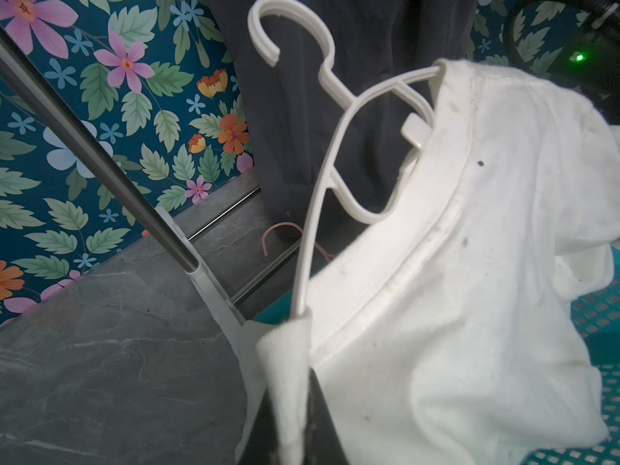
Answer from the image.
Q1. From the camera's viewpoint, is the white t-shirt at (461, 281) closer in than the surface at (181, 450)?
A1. yes

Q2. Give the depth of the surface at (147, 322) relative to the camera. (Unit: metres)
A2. 0.405 metres

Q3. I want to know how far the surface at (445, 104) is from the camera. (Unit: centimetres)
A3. 14.4 centimetres

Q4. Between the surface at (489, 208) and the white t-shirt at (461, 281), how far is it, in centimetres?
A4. 4.2 centimetres

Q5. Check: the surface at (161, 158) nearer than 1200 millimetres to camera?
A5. yes

